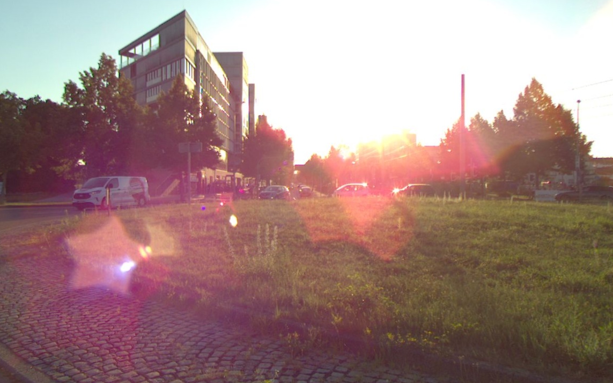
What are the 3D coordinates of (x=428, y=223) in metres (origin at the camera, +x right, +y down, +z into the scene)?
(2.99, 0.75, 13.69)

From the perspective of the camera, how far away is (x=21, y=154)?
39.9 m

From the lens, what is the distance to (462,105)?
37595 mm

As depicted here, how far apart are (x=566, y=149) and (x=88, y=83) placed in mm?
54737

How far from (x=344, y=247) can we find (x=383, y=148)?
4928 centimetres

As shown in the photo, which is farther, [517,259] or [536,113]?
[536,113]

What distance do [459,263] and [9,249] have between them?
888 cm

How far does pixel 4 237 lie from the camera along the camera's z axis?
1331 cm

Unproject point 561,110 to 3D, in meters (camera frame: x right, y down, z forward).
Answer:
(31.48, -9.84, 69.62)

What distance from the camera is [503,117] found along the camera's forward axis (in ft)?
235

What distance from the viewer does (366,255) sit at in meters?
8.93

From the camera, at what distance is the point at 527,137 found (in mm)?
69790

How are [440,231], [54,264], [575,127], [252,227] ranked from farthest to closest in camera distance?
[575,127]
[252,227]
[440,231]
[54,264]

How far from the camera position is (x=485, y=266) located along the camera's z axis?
24.5 ft

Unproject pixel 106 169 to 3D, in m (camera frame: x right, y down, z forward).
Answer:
(-18.56, -1.98, 48.00)

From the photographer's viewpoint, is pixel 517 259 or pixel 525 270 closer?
pixel 525 270

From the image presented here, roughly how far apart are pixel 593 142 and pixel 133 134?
56.6 meters

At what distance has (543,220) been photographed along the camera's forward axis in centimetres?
1381

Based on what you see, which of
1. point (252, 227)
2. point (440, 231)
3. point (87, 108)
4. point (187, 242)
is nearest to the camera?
point (187, 242)

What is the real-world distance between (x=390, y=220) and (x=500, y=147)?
62.7 m

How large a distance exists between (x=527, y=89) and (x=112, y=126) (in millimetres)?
52817

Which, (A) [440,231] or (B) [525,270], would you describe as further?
(A) [440,231]

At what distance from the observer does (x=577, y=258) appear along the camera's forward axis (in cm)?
827
